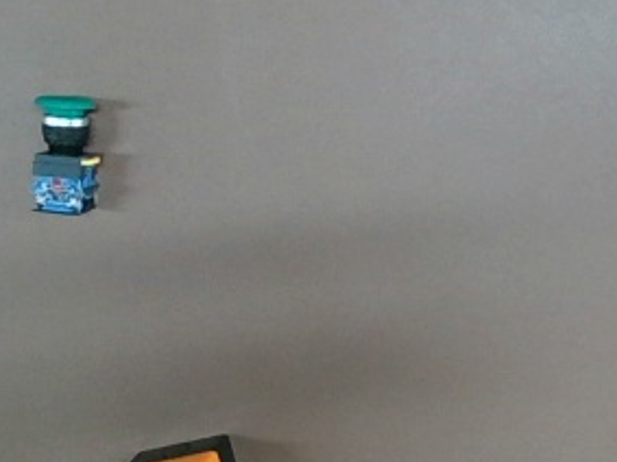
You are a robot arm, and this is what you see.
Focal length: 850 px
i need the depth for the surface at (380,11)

~57.3 centimetres

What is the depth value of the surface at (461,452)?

~61.2 centimetres

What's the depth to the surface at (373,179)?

~59.1 centimetres

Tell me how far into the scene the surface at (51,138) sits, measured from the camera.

~59.8 centimetres

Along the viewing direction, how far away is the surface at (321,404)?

~62.3 centimetres

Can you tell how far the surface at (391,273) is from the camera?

~60.0 centimetres

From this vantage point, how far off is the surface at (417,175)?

~58.6 centimetres

